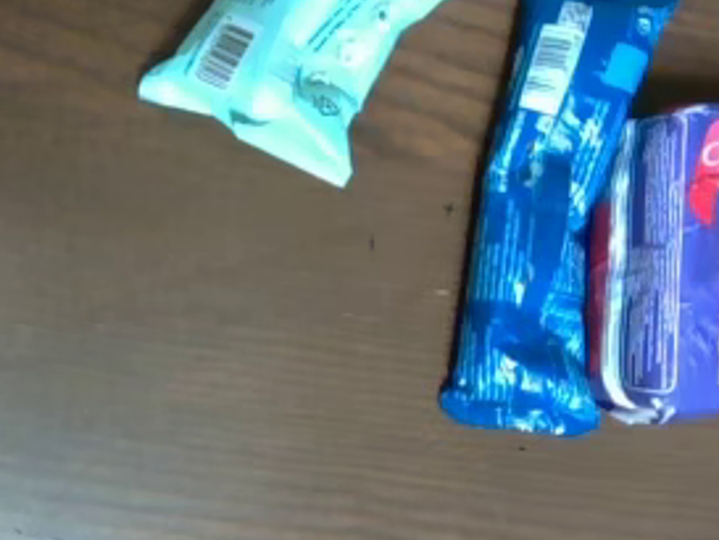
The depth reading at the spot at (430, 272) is 374 mm.
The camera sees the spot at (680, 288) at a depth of 357 mm.
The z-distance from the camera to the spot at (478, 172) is 385 mm.
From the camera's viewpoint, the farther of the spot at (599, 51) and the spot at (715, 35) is the spot at (715, 35).
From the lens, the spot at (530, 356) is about 361 mm away.
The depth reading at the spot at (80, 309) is 313 mm.
